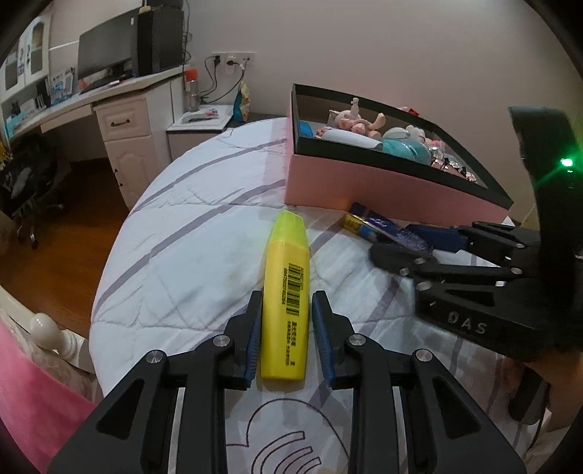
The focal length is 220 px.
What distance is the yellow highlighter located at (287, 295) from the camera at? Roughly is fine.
10cm
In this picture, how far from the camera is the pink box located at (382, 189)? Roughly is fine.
16cm
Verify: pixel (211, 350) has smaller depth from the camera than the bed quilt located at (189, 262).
Yes
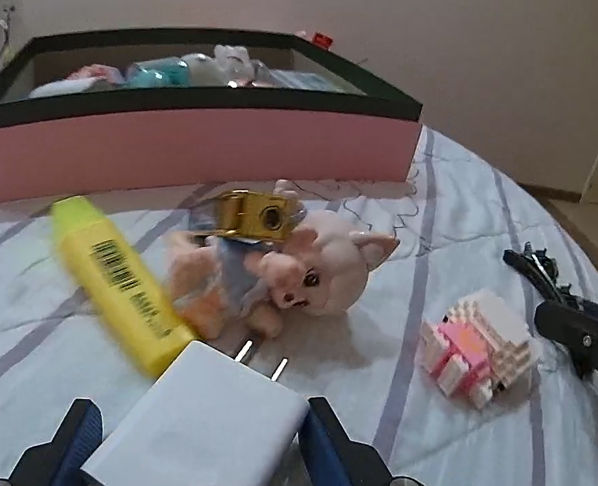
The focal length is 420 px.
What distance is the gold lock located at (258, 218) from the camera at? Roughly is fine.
13cm
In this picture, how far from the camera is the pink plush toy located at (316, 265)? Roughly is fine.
14cm
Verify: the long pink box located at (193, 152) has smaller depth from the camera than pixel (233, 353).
No
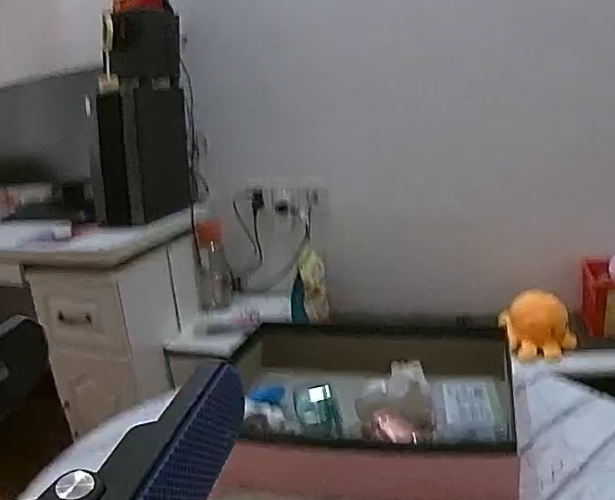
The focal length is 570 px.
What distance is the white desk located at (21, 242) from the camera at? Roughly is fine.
143cm
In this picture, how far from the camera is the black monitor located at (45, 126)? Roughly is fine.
168cm
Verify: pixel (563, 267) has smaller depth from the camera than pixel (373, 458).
No
